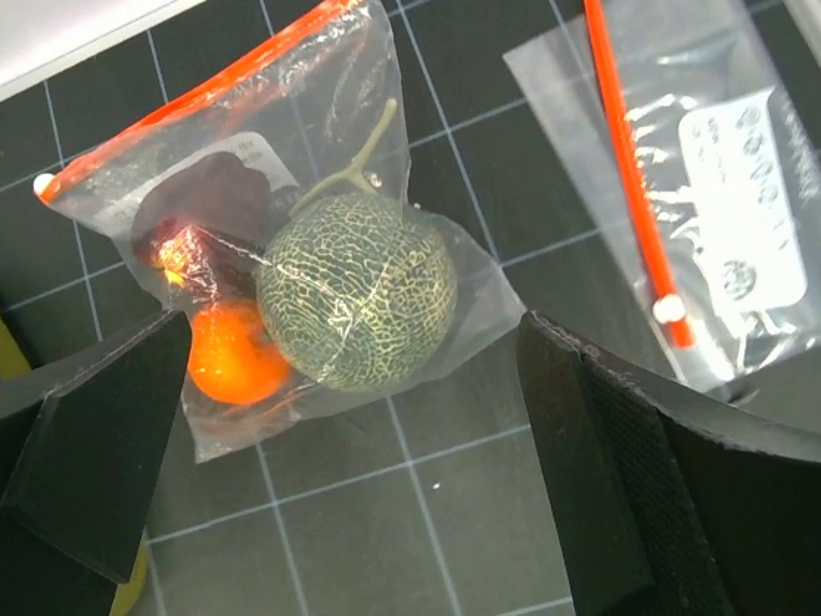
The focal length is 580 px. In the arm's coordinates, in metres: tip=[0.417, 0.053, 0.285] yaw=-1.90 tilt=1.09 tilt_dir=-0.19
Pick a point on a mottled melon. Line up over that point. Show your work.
Mottled melon: pixel (355, 277)
Going straight down, the gripper lands at: (448, 359)
Offset right in the image ~ -0.037 m
Offset up in the image ~ 0.039 m
Image right, in the arm's axes = (cos(yaw), sin(yaw)) = (cos(-1.90), sin(-1.90)) = (-0.323, -0.946)
Image up, in the arm's axes = (-sin(yaw), cos(yaw)) = (0.946, -0.323)
Move = offset right * image right + offset up * image up = -0.037 * (-0.323, -0.946) + 0.039 * (0.946, -0.323) = (0.049, 0.022) m
New position = tip + move = (0.417, 0.053) + (0.049, 0.022) = (0.466, 0.075) m
Length of the move = sqrt(0.049**2 + 0.022**2) = 0.054 m
Already lined up (within 0.02 m)? 0.054 >= 0.02, so no
